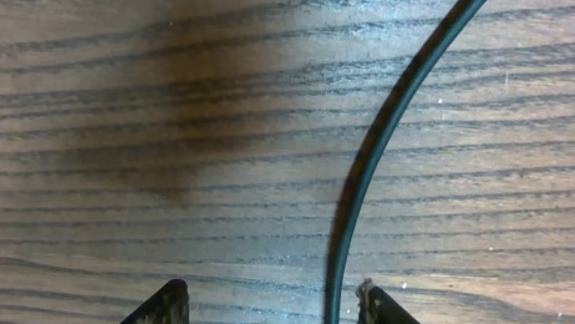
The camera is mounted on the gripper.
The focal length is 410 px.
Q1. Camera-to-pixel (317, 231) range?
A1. 12.1 cm.

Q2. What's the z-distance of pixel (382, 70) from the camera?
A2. 10.9 cm.

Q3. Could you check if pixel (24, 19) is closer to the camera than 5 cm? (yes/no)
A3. No.

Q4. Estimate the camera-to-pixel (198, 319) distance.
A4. 12.8 cm.

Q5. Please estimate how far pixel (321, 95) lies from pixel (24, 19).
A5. 7.9 cm.

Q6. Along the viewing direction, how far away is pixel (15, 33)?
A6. 10.2 cm.

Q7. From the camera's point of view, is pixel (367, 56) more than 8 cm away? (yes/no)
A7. Yes.

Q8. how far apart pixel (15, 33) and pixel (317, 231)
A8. 9.8 cm.

